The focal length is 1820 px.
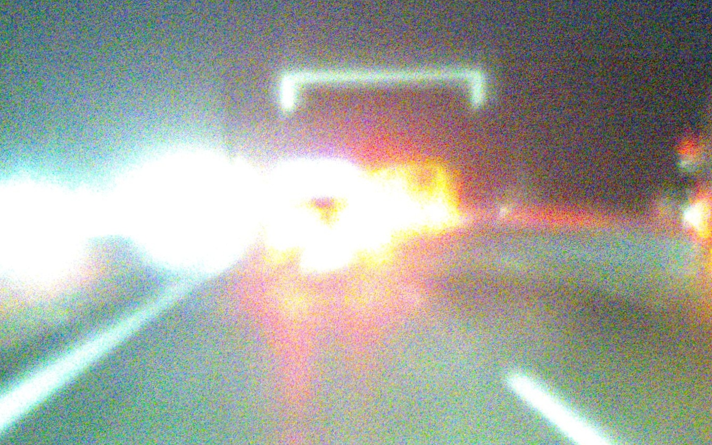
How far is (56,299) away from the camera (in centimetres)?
2219

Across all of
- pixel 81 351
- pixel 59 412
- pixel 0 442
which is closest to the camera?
pixel 0 442

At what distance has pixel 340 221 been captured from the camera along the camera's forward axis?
30.7 metres

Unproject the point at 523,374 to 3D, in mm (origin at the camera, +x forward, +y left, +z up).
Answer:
(15663, -1433, -1292)

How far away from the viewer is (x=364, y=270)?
3079cm

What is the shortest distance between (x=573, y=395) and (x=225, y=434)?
333 centimetres

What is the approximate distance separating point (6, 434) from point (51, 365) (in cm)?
362

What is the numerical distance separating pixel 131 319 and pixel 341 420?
10603mm

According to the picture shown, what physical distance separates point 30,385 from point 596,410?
15.1ft

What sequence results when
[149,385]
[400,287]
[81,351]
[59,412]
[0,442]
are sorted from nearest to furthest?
[0,442] < [59,412] < [149,385] < [81,351] < [400,287]

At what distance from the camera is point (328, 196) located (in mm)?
30875

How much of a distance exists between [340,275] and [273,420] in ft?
60.6

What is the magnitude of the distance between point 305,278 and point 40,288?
9.97 meters

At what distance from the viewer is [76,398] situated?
44.2 feet

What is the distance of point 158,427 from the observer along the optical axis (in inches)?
462

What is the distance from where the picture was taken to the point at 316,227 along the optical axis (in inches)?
1210

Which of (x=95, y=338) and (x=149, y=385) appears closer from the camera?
(x=149, y=385)

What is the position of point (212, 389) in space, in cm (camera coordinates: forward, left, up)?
(1380, 109, -126)

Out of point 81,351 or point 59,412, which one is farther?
point 81,351

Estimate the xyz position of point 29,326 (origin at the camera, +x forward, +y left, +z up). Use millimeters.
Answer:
(19241, 3458, -1087)

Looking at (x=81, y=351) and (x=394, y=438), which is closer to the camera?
(x=394, y=438)

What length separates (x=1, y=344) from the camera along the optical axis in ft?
57.4

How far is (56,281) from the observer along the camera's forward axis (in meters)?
22.5
